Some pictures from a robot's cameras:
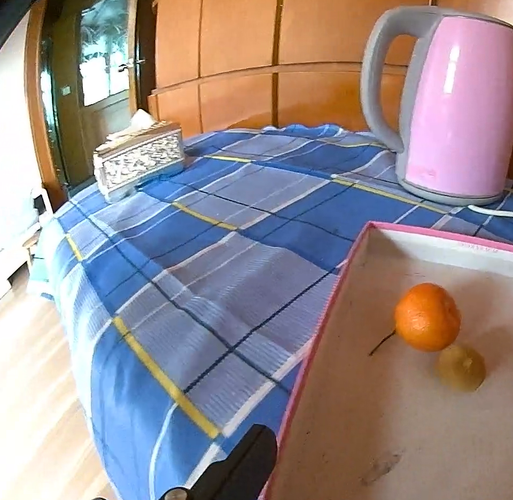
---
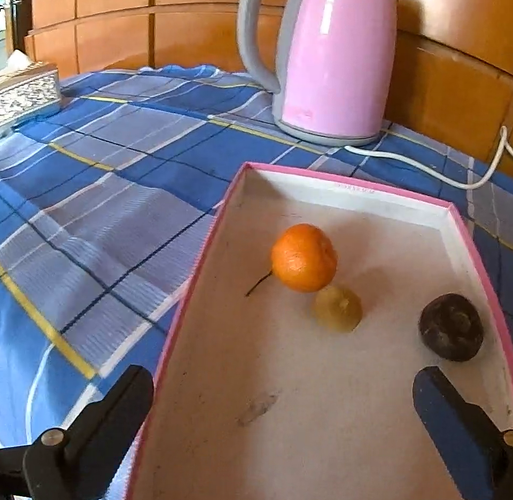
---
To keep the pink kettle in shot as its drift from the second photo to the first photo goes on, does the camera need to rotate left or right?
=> right
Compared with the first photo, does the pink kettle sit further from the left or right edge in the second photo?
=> right
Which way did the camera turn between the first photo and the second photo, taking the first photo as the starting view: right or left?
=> right
